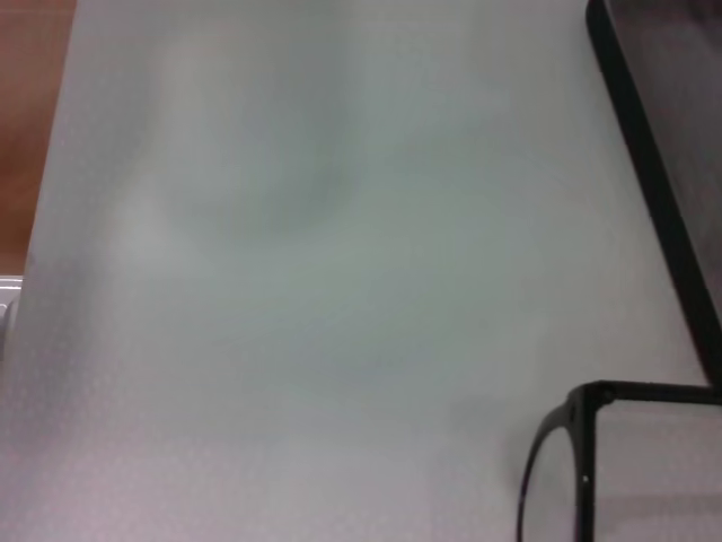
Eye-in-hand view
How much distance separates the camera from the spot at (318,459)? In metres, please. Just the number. 0.207
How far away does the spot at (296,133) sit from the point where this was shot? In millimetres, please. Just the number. 245
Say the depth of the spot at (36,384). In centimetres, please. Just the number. 20.8
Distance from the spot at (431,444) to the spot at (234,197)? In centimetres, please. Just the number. 10.5
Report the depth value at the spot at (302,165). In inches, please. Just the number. 9.5
